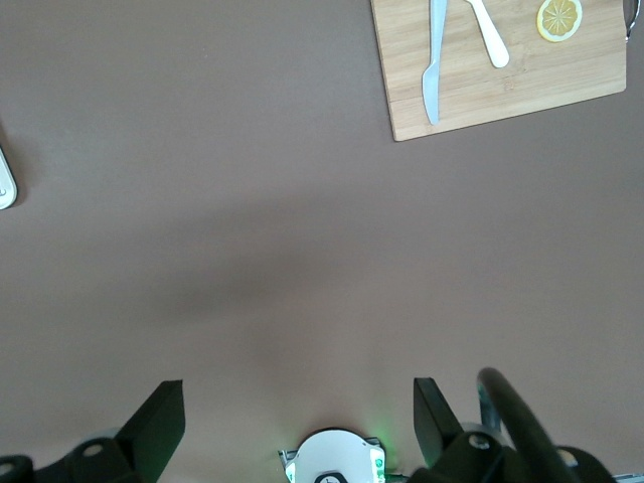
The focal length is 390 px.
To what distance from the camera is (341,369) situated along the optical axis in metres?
0.673

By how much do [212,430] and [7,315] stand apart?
1.304 feet

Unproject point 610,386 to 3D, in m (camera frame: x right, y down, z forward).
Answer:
(0.506, 0.255, 0.683)

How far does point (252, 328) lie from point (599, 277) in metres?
0.574

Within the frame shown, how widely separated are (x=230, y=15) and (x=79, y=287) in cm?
47.9

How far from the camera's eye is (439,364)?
670 mm

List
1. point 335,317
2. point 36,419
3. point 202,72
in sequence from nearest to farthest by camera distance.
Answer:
point 202,72 < point 335,317 < point 36,419

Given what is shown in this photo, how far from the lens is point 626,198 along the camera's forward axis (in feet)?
1.933

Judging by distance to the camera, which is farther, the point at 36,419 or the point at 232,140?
the point at 36,419

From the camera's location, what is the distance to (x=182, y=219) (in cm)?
59.9

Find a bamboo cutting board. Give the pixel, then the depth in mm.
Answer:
(502, 81), 534 mm

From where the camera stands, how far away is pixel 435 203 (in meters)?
0.592

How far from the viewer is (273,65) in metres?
0.537

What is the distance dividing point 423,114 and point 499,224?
21.0cm

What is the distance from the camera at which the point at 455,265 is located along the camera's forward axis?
619 mm

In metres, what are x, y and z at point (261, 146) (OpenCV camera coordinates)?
(-0.092, -0.141, 0.568)

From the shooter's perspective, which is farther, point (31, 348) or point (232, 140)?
point (31, 348)

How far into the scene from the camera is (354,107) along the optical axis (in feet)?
1.813
